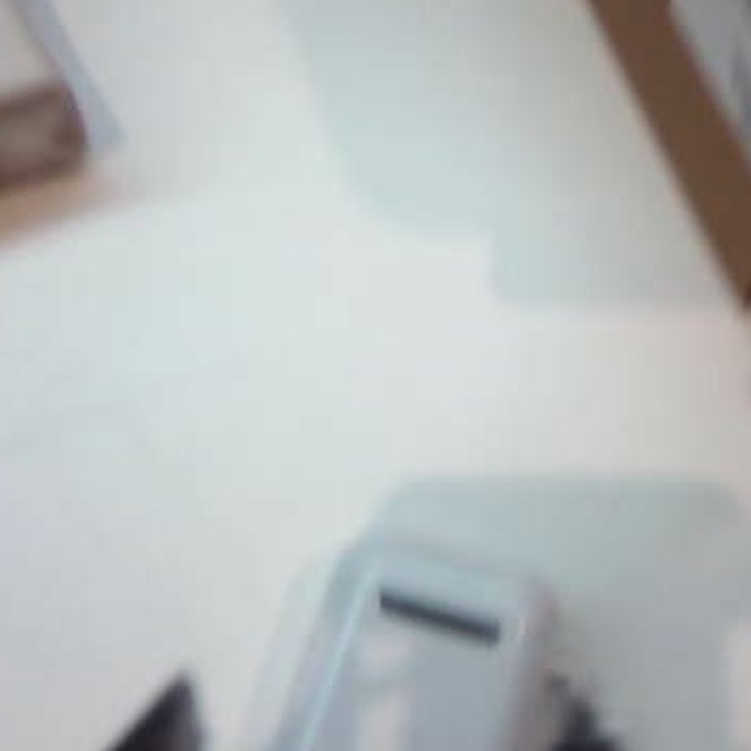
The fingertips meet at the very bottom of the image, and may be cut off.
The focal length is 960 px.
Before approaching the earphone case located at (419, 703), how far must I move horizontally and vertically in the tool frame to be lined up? 1 mm right; 55 mm down
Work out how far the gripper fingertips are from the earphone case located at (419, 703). 73 mm
